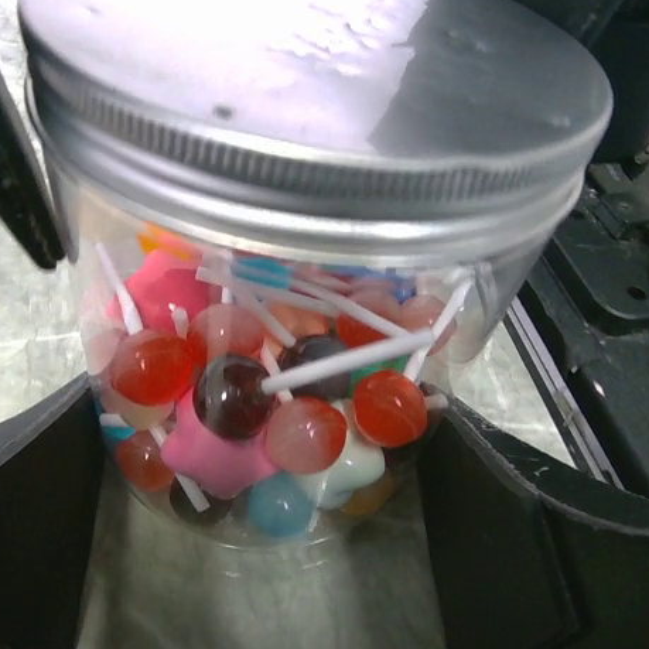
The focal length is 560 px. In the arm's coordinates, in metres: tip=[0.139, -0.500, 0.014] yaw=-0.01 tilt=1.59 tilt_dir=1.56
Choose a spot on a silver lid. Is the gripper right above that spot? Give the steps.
Silver lid: pixel (381, 123)
Where the gripper would land: (270, 391)
Gap right in the image ≈ 0.012 m
Gap up in the image ≈ -0.028 m (measured parallel to the ground, though from here the point appears above the landing spot)
Image right, in the arm's axes = (cos(yaw), sin(yaw)) = (cos(-0.01), sin(-0.01)) = (1.000, -0.010)
Image up, in the arm's axes = (-sin(yaw), cos(yaw)) = (0.010, 1.000)
Move = gap right · image right + gap up · image up = 0.012 · (1.000, -0.010) + (-0.028) · (0.010, 1.000) = (0.012, -0.028) m
New position = tip + move = (0.139, -0.500) + (0.012, -0.028) = (0.151, -0.528) m
Length of the move = √(0.012² + (-0.028)²) = 0.030 m
Lined up (within 0.02 m)? 0.030 ≥ 0.02, so no
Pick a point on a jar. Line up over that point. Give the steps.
Jar: pixel (314, 181)
Where the gripper would land: (270, 391)
Gap right in the image ≈ 0.005 m
Gap up in the image ≈ -0.036 m (measured parallel to the ground, though from here the point appears above the landing spot)
Image right, in the arm's axes = (cos(yaw), sin(yaw)) = (cos(-0.01), sin(-0.01)) = (1.000, -0.010)
Image up, in the arm's axes = (-sin(yaw), cos(yaw)) = (0.010, 1.000)
Move = gap right · image right + gap up · image up = 0.005 · (1.000, -0.010) + (-0.036) · (0.010, 1.000) = (0.005, -0.036) m
New position = tip + move = (0.139, -0.500) + (0.005, -0.036) = (0.144, -0.536) m
Length of the move = √(0.005² + (-0.036)²) = 0.036 m
Lined up before moving (within 0.02 m)? 0.036 ≥ 0.02, so no
